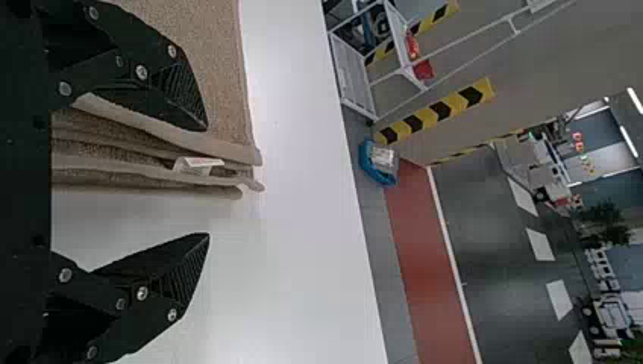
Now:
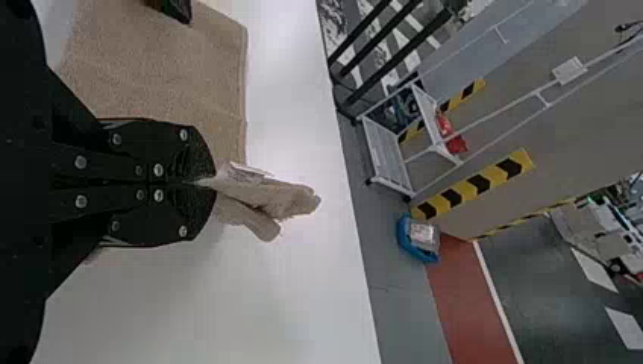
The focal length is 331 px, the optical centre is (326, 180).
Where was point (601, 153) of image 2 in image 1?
[554, 87]
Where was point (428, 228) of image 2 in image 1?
[388, 152]
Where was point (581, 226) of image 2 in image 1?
[520, 158]
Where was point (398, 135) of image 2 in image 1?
[365, 57]
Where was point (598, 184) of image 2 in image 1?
[543, 117]
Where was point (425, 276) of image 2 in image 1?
[383, 197]
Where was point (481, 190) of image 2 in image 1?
[441, 117]
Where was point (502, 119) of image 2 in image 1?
[471, 45]
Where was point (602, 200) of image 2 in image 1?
[541, 136]
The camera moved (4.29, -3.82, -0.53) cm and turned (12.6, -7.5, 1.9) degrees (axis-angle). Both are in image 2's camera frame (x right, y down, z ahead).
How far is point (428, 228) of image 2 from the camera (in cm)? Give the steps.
Same point in image 1: (388, 152)
Lens distortion: small
With the camera's turn undone = (388, 152) rotated by (-12.6, 7.5, -1.9) degrees = (435, 223)
Shift in x = 435 - 428 = 7 px, too small to triangulate
Estimated depth: about 203.7 cm
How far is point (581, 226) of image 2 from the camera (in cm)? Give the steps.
Same point in image 1: (520, 158)
Lens distortion: small
With the camera's turn undone = (520, 158) rotated by (-12.6, 7.5, -1.9) degrees = (586, 225)
Shift in x = 586 - 581 = 5 px, too small to triangulate
Estimated depth: about 566.7 cm
